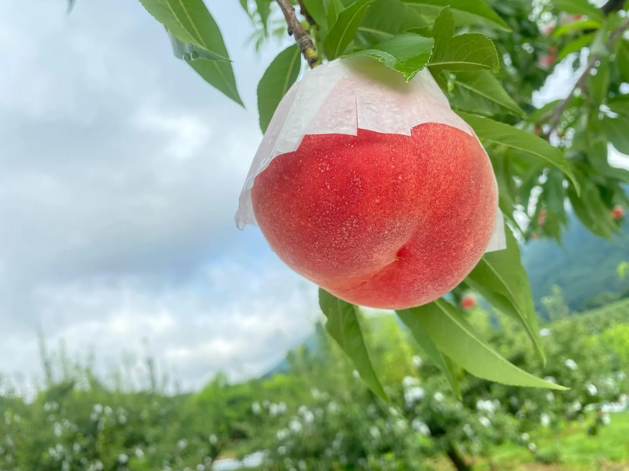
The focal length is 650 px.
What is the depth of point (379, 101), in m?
0.222
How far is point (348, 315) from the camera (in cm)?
30.1
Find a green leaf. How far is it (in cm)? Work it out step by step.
Position in the image: (471, 347)
Edge pixels: (412, 308), (563, 390)
Apparent span = √((563 - 412)² + (390 - 308)²) = 172 px
Physical span ≈ 7.7 cm
Distance from the camera = focal length × physical span / apparent span = 650 × 7.7 / 172 = 29.1 cm
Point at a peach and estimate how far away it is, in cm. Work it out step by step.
Position in the image: (381, 213)
Edge pixels: (254, 215), (496, 209)
Apparent span = √((496 - 254)² + (215 - 209)²) = 242 px
Physical span ≈ 8.4 cm
Distance from the camera = focal length × physical span / apparent span = 650 × 8.4 / 242 = 22.6 cm
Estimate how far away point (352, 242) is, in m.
0.219
